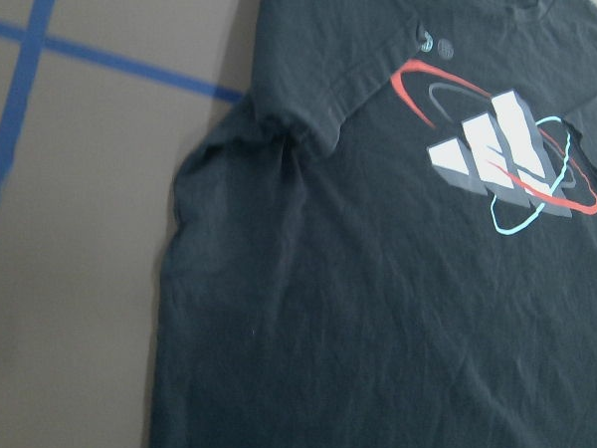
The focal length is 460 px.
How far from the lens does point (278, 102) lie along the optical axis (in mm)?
284

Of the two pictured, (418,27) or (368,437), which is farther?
(418,27)

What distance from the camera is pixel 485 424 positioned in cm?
31.3

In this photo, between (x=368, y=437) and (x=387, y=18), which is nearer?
(x=368, y=437)

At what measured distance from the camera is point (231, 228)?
273 mm

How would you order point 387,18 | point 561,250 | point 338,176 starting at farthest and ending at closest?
point 561,250
point 387,18
point 338,176

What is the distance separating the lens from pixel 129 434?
8.88 inches

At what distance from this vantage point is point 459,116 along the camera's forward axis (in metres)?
0.386

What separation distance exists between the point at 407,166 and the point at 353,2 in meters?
0.135

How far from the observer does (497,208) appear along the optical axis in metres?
0.381

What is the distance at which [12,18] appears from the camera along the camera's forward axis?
248mm

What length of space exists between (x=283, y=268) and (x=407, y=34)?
0.747 feet

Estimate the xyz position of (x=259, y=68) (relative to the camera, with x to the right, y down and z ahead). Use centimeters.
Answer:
(-2.5, -9.8, 29.1)

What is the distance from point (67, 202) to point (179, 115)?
0.081 m

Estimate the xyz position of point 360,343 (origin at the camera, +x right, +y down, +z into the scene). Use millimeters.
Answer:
(39, 75, 289)

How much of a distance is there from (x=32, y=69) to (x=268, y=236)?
0.156 m

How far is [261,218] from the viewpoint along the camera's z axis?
0.282 meters

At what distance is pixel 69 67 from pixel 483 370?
1.082 ft

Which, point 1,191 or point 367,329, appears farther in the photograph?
point 367,329

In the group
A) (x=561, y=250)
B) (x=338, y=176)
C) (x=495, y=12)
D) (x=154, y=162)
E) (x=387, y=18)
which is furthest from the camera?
(x=495, y=12)

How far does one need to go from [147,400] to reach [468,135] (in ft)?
1.020

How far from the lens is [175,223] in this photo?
0.260 m

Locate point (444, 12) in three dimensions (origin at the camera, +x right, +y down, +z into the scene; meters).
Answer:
(0.129, -0.187, 0.407)
